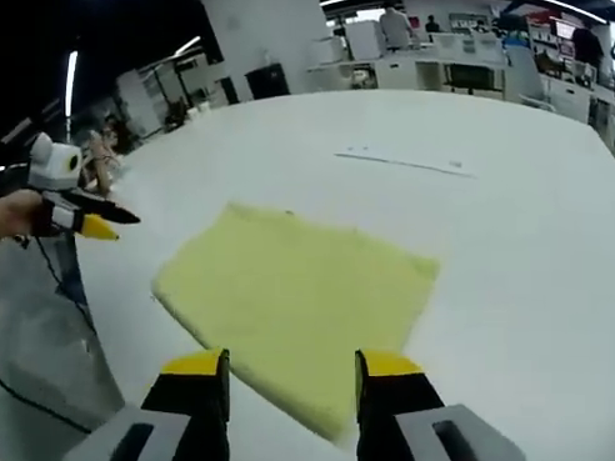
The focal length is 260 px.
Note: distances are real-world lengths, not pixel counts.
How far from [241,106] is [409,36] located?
357.3 cm

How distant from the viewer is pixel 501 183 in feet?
1.16

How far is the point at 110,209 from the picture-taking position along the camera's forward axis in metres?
0.31

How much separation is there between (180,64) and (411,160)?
18.940ft

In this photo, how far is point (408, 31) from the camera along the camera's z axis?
122.30 inches

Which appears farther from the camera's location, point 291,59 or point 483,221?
point 291,59

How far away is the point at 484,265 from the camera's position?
0.26 m

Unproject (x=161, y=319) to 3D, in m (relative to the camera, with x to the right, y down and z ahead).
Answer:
(-0.198, 0.122, 0.308)

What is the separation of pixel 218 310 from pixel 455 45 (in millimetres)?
2423

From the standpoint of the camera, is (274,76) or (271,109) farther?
(274,76)

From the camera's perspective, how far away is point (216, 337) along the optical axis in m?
0.27

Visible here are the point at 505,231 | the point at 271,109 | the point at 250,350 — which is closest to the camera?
the point at 250,350

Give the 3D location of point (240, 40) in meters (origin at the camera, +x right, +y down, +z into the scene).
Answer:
(-0.779, -2.351, 2.569)

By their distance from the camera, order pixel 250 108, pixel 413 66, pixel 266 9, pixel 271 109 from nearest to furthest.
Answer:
pixel 271 109
pixel 250 108
pixel 413 66
pixel 266 9

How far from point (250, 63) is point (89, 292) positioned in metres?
3.23

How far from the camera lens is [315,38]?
268.4 centimetres

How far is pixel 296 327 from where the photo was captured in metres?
0.26

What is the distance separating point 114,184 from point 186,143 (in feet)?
1.34

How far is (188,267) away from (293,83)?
291.9 centimetres

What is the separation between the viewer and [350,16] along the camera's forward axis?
400.9cm

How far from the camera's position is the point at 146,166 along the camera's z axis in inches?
38.92

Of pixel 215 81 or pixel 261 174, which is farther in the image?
pixel 215 81

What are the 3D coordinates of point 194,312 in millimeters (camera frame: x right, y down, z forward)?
(-142, 105, 302)
